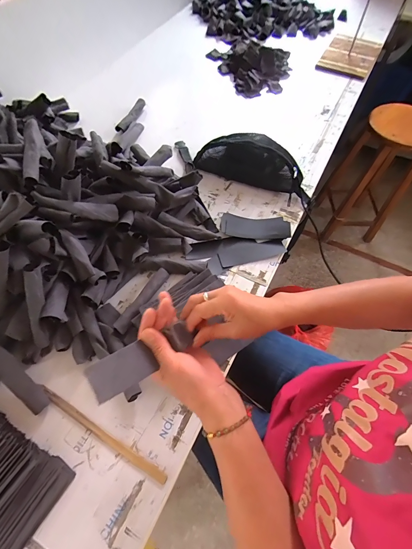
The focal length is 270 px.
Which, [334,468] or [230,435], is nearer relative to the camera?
[334,468]

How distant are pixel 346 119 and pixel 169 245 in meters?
0.729

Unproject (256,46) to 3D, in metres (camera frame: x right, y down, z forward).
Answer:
(0.180, -0.817, 0.979)

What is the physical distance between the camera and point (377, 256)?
155.3 centimetres

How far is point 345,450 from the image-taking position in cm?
25.3

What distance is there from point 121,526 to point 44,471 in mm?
138

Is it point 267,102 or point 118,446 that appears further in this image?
point 267,102

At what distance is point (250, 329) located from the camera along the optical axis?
353mm

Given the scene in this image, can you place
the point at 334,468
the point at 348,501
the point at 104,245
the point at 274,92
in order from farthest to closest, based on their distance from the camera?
the point at 274,92, the point at 104,245, the point at 334,468, the point at 348,501

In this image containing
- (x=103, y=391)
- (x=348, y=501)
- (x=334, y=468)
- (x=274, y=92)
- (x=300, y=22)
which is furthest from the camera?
(x=300, y=22)

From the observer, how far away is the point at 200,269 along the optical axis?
57.5 centimetres

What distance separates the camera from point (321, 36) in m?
1.121

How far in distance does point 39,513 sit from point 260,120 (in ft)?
3.845

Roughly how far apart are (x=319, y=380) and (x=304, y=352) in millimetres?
153

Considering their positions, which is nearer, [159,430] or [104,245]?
[159,430]

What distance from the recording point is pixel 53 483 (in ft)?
1.330

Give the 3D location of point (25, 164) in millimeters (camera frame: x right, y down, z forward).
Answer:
(-308, -187, 467)

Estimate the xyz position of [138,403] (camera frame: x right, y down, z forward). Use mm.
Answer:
(-116, 222, 471)

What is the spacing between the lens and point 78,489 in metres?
0.413

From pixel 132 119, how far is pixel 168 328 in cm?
73.4

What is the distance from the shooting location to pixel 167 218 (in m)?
0.599

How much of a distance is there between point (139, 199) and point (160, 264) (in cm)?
13.7

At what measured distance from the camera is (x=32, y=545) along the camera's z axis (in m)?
0.384
